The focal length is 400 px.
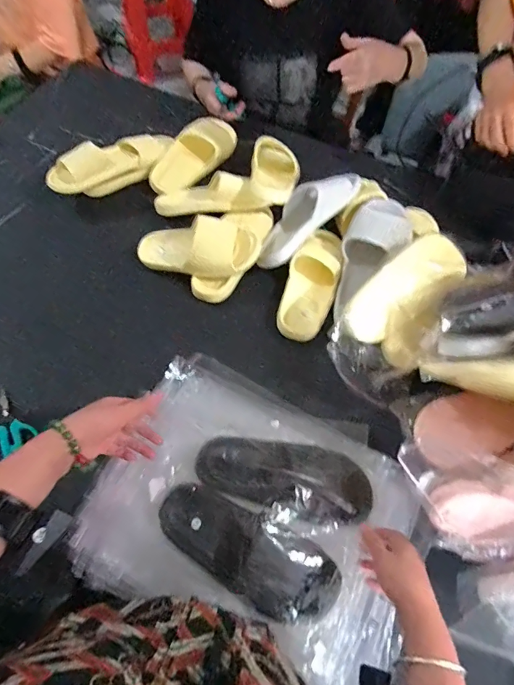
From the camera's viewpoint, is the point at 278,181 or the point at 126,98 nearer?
the point at 278,181

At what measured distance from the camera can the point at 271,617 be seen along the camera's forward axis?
0.499 meters

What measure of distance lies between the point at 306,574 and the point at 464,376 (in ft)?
1.099

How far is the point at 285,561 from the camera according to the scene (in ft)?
1.688

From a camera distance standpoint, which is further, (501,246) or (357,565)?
(501,246)

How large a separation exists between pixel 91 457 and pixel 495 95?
0.901m

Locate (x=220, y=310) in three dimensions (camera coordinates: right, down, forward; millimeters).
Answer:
(-69, -61, 757)

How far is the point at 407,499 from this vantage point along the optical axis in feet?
1.945

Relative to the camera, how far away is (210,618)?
36.0 cm

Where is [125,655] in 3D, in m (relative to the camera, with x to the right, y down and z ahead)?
(-0.090, 0.215, 0.272)

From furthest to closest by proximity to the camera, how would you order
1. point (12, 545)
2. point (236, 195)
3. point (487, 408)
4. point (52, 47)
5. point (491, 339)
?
1. point (52, 47)
2. point (236, 195)
3. point (487, 408)
4. point (491, 339)
5. point (12, 545)

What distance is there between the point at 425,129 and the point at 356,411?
31.15 inches

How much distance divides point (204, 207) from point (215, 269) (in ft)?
0.494

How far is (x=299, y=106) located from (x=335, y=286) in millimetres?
636

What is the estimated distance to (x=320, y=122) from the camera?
3.733ft

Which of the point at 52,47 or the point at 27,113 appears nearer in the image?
the point at 27,113

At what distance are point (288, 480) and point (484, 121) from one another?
74.6 centimetres

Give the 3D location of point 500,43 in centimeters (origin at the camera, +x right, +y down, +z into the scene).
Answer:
(44.6, -54.8, 72.8)

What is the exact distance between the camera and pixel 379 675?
40.1cm

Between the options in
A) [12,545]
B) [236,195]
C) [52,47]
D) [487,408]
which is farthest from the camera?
[52,47]

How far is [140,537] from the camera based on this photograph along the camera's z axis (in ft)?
1.873

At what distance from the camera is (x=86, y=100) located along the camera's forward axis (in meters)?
0.949

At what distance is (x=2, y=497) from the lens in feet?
1.283
